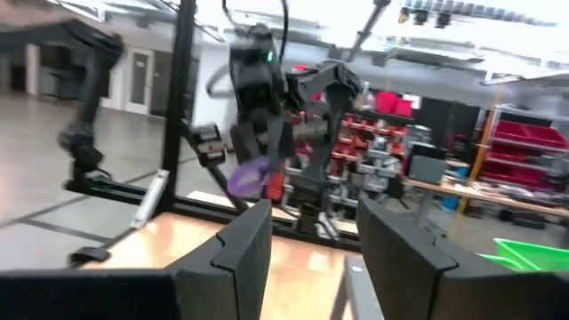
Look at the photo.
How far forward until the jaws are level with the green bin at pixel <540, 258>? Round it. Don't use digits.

Six inches

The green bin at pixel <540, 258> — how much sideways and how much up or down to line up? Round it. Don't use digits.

Eleven inches right; six inches down

